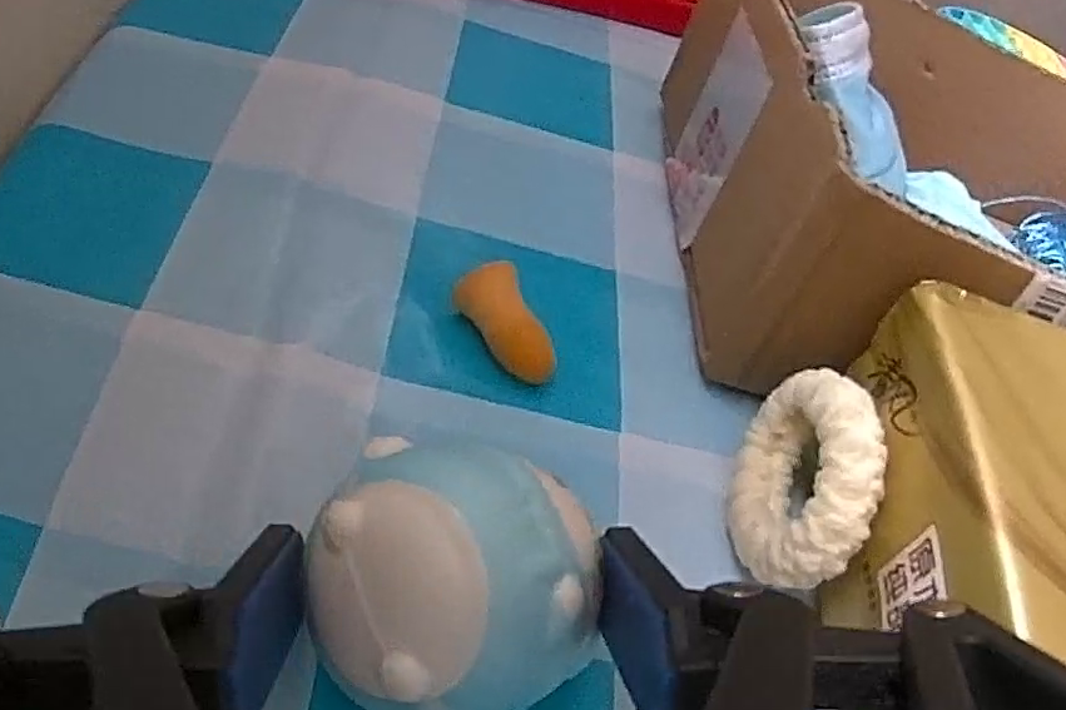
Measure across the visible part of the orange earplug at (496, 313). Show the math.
Actual size ~ 3.1 cm
Endpoints: (474, 268), (534, 388)
Size in pixels = sqrt((534 - 474)**2 + (388 - 268)**2) = 134 px
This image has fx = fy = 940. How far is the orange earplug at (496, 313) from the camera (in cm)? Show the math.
Depth = focal length * actual size / size in pixels = 940 * 3.1 / 134 = 21.7 cm
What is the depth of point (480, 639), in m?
0.125
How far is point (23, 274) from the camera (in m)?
0.200
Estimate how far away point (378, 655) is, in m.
0.126
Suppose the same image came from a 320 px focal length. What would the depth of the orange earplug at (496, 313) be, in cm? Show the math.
Depth = focal length * actual size / size in pixels = 320 * 3.1 / 134 = 7.4 cm
